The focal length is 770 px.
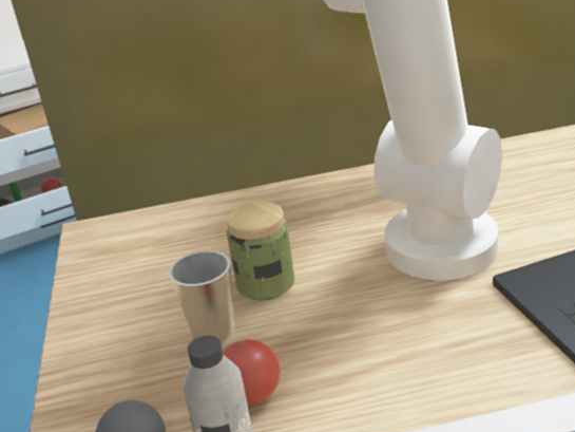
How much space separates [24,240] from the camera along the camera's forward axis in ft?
9.114

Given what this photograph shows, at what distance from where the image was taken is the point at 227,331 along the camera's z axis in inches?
34.68

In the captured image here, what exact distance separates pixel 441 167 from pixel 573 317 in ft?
0.715

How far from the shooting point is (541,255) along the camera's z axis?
0.963 meters

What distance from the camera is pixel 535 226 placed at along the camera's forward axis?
3.349 feet

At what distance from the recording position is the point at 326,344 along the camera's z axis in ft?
2.842

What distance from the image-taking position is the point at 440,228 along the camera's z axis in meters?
0.934

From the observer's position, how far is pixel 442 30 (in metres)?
0.781

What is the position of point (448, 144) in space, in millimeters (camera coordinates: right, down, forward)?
(183, -81, 867)

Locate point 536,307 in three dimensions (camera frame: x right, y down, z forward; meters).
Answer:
(0.278, 0.103, 0.856)

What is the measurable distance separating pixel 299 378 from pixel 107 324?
0.269 m

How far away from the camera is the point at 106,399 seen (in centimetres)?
83.5

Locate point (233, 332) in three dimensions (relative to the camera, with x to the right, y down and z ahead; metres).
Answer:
(-0.062, 0.134, 0.897)

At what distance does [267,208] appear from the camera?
36.98 inches
